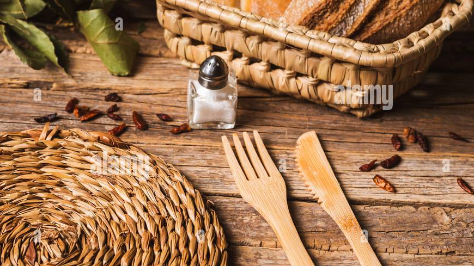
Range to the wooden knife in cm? 61.6
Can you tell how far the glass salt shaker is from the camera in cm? 68.2
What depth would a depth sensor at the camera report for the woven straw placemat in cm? 59.8
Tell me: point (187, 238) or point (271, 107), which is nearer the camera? point (187, 238)
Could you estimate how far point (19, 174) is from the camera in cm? 65.2
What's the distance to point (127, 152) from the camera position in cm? 66.4
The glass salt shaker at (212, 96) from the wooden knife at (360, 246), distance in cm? 14.5
